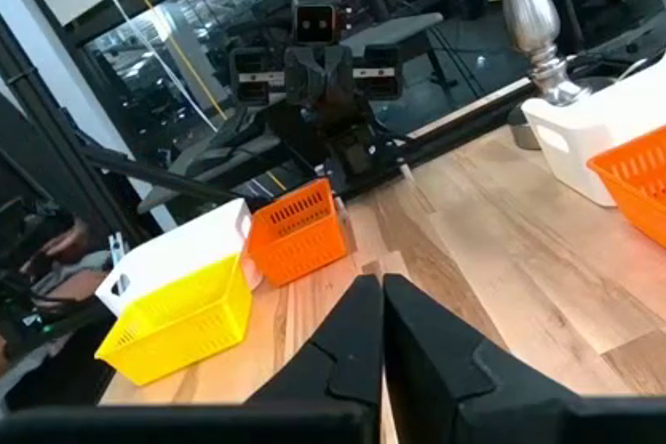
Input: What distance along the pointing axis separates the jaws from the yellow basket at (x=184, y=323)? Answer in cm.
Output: Looks like 34.0 cm.
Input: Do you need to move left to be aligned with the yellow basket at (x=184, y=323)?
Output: Yes
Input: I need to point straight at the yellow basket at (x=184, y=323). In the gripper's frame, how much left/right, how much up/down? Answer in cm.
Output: It's 16.0 cm left and 23.2 cm down in the gripper's frame.
